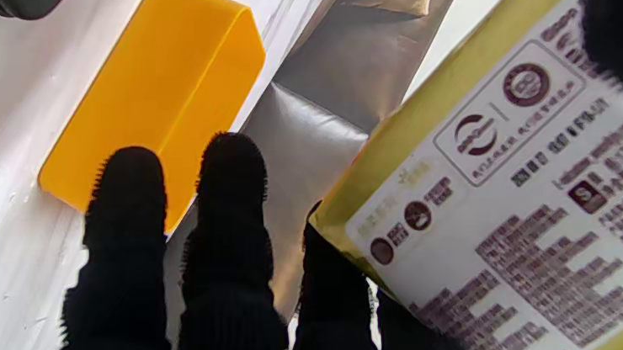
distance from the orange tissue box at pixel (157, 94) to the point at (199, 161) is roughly 10.9 cm
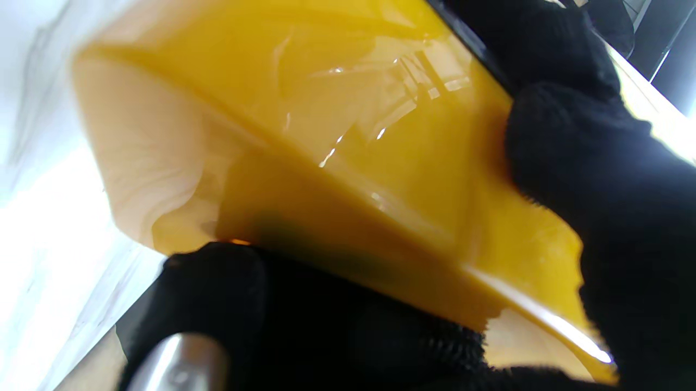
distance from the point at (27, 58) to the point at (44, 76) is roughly 1.4 cm
